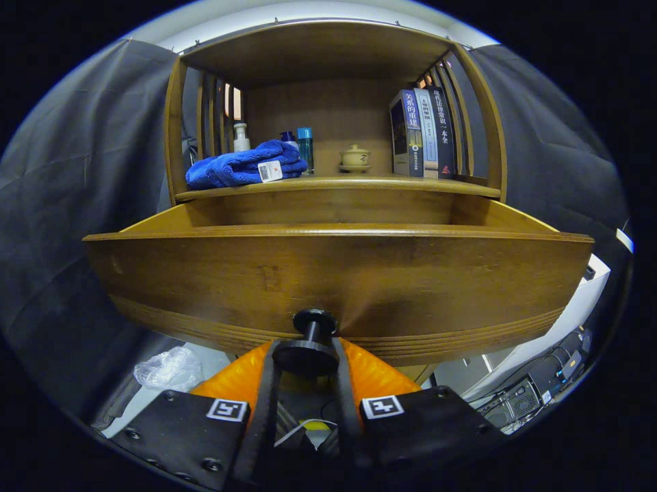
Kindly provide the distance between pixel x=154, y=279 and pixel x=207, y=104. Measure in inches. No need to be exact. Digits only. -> 20
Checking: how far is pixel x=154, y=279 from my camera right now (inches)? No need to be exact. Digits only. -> 5
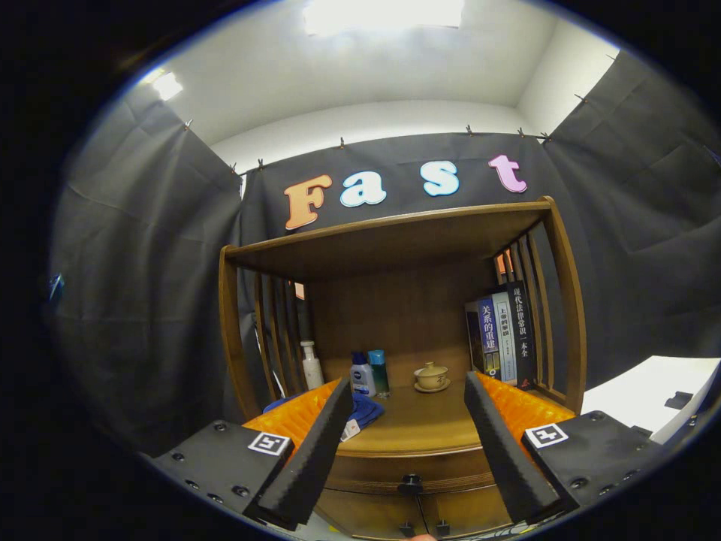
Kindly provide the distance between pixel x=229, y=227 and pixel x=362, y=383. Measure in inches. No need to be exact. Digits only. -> 46
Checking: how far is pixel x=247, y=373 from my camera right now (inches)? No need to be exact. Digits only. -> 15
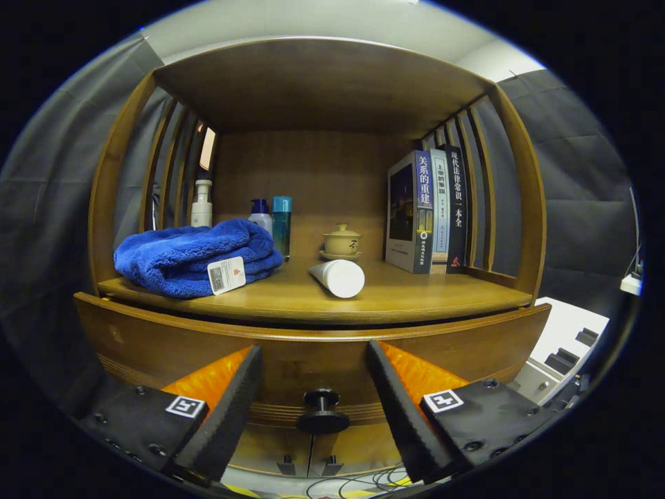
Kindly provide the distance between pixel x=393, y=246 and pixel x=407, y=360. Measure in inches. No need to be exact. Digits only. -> 15
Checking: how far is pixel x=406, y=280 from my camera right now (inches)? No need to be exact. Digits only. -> 13
